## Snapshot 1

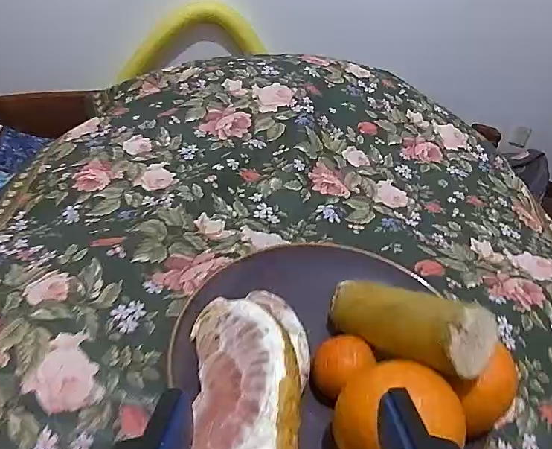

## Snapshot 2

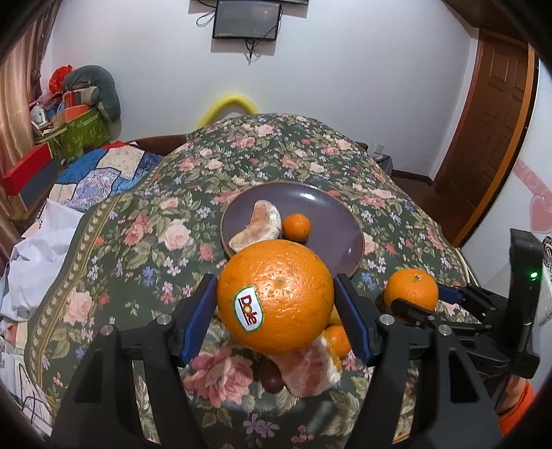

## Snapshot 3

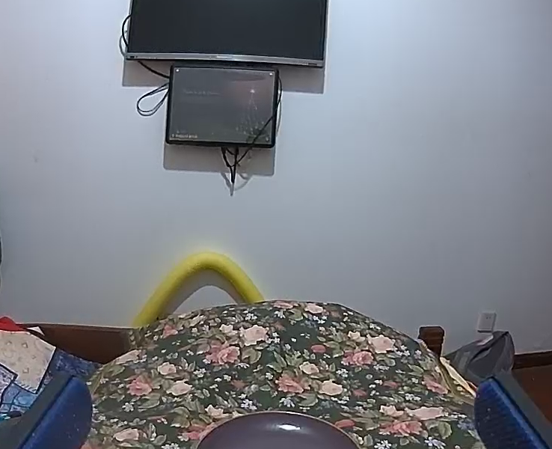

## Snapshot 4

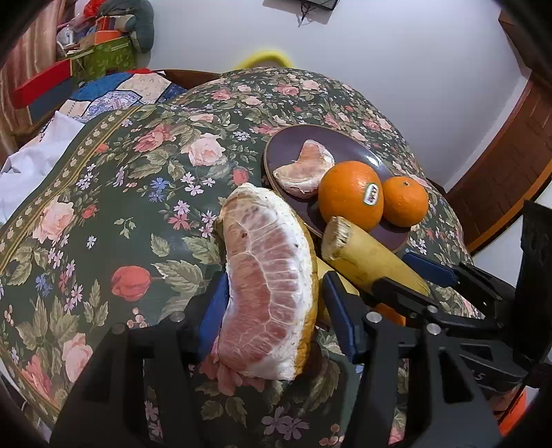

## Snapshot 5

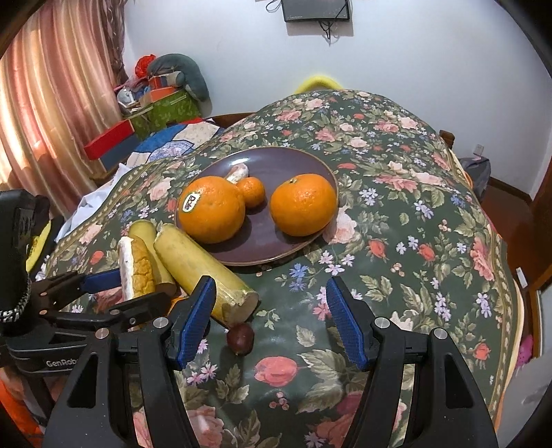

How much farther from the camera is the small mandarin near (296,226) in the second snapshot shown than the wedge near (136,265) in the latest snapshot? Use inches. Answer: 4.8 inches
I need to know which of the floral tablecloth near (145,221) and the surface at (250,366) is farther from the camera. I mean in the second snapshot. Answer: the floral tablecloth near (145,221)
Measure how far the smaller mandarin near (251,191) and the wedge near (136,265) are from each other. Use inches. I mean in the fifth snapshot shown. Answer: 5.5 inches
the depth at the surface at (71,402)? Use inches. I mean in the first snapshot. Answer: 8.4 inches
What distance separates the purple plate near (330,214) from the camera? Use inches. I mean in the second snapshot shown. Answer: 12.7 inches
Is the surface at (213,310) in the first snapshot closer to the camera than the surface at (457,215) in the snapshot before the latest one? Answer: yes
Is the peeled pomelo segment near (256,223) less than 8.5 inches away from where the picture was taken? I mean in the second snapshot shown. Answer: no
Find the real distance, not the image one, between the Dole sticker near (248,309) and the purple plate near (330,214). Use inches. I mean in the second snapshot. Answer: 10.1 inches
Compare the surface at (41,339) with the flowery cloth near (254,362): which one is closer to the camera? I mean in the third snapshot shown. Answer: the flowery cloth near (254,362)
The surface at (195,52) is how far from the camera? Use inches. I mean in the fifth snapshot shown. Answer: 45.7 inches
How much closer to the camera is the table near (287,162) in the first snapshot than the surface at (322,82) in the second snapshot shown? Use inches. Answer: 29.6 inches
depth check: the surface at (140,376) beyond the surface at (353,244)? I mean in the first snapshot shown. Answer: no
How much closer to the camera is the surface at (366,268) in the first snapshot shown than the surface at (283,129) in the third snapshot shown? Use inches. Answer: 55.2 inches
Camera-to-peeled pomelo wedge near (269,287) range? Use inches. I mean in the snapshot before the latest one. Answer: 4.0 inches
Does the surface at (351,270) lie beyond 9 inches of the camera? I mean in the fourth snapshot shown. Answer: no
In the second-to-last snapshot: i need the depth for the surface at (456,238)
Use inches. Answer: 11.4 inches
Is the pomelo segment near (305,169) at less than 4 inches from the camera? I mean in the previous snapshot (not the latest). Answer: no
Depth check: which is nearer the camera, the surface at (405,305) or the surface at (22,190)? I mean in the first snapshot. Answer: the surface at (405,305)
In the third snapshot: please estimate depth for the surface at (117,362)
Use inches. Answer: 33.5 inches
